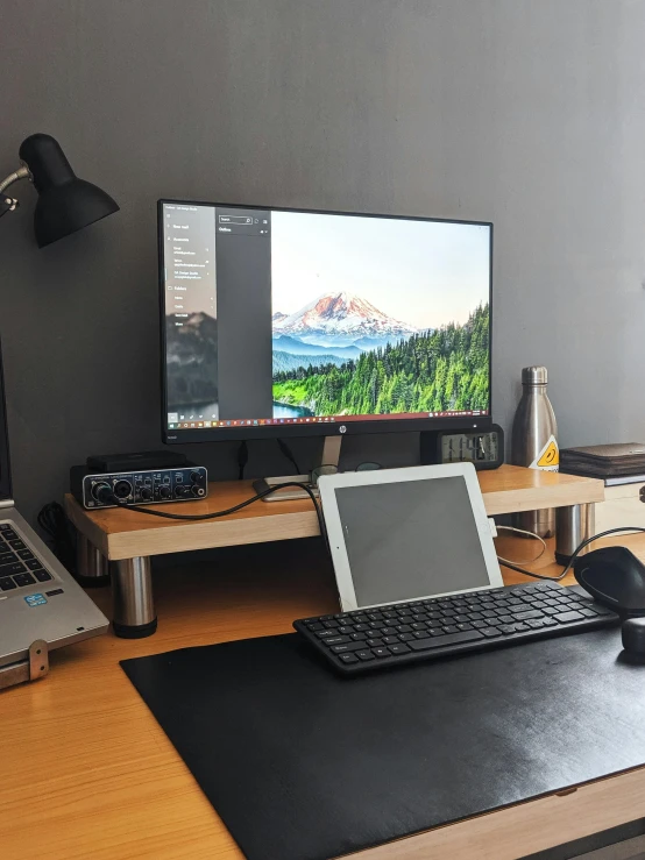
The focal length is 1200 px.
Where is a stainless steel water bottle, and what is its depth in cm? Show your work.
Location: (536, 443)
Edges: (533, 367), (540, 537)
Size in the image = √((540 − 533)² + (537 − 367)²) = 170 px
Real size ≈ 28.9 cm
Depth = focal length × real size ÷ size in the image = 1200 × 28.9 ÷ 170 = 204.0 cm
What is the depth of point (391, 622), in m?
1.452
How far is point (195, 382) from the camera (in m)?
1.638
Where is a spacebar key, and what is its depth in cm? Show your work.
Location: (445, 640)
Edges: (409, 645), (481, 634)
Size in the image = √((481 − 409)² + (645 − 634)²) = 73 px
Real size ≈ 8.6 cm
Depth = focal length × real size ÷ size in the image = 1200 × 8.6 ÷ 73 = 141.4 cm
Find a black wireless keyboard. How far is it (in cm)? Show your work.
Location: (449, 626)
Edges: (307, 640), (612, 612)
Size in the image = √((612 − 307)² + (640 − 612)²) = 306 px
Real size ≈ 36.9 cm
Depth = focal length × real size ÷ size in the image = 1200 × 36.9 ÷ 306 = 144.7 cm
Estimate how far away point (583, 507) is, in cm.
177.0
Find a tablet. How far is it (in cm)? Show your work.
Location: (408, 533)
Edges: (328, 531), (491, 538)
Size in the image = √((491 − 328)² + (538 − 531)²) = 163 px
Real size ≈ 21.5 cm
Depth = focal length × real size ÷ size in the image = 1200 × 21.5 ÷ 163 = 158.3 cm
